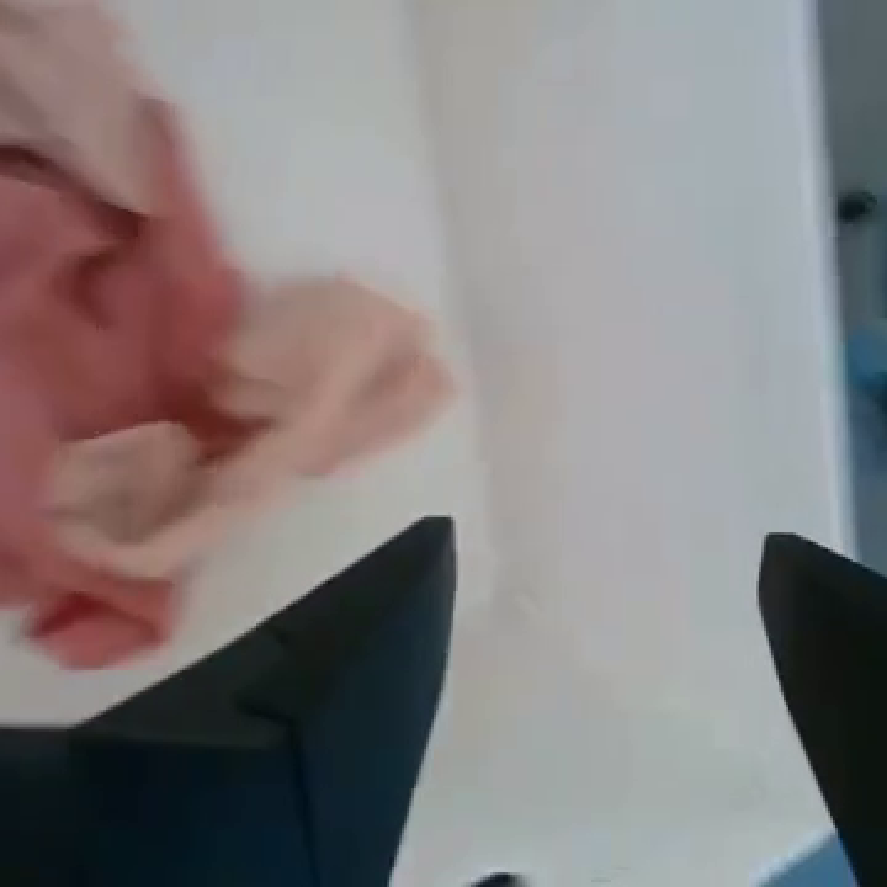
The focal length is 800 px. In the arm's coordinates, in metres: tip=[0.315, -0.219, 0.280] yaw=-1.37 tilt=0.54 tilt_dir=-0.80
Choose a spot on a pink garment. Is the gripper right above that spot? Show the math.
Pink garment: at (65, 422)
Where the gripper would land: (285, 447)
Gap right in the picture ≈ -0.081 m
Gap up in the picture ≈ 0.011 m
Picture right, in the arm's axes = (cos(yaw), sin(yaw)) = (cos(-1.37), sin(-1.37)) = (0.199, -0.980)
Picture up, in the arm's axes = (-sin(yaw), cos(yaw)) = (0.980, 0.199)
Move = gap right × picture right + gap up × picture up = -0.081 × (0.199, -0.980) + 0.011 × (0.980, 0.199) = (-0.005, 0.082) m
Goal = tip + move = (0.315, -0.219) + (-0.005, 0.082) = (0.310, -0.137) m
Length of the move = √((-0.005)² + 0.082²) = 0.082 m
Lined up (within 0.02 m)? 0.082 ≥ 0.02, so no
